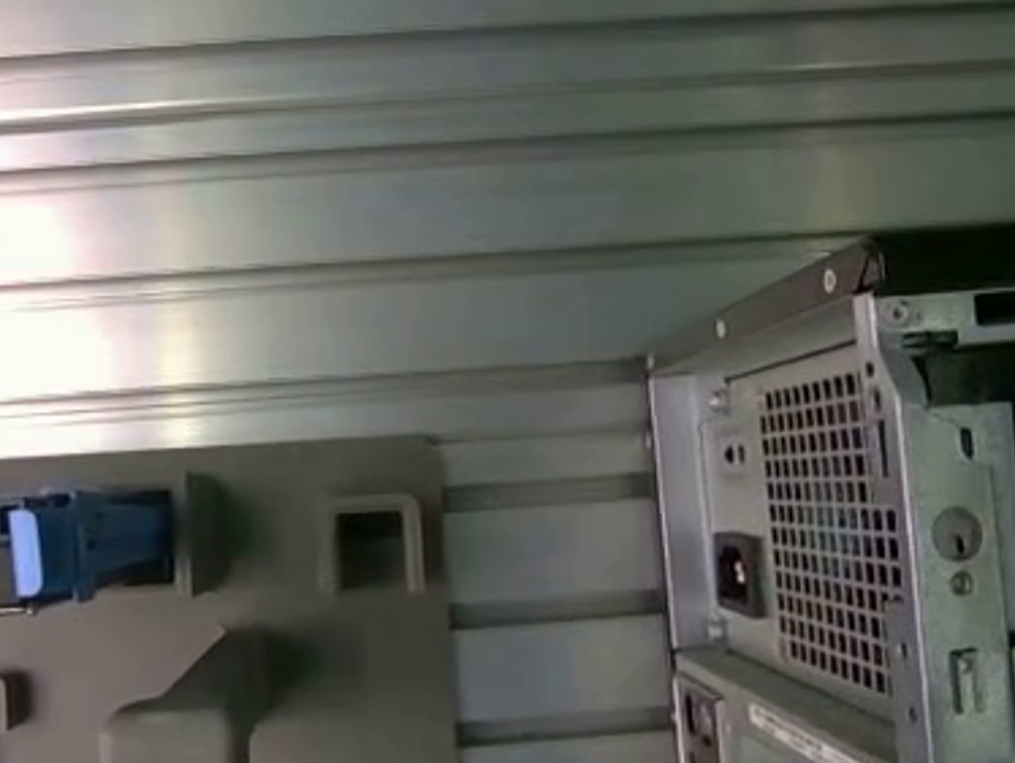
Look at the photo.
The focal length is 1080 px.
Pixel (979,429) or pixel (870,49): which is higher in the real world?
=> It's pixel (979,429).
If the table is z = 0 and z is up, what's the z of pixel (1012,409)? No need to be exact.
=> Its height is 17 cm.
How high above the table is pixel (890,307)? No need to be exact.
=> It's 17 cm up.
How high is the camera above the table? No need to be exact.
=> It's 37 cm up.
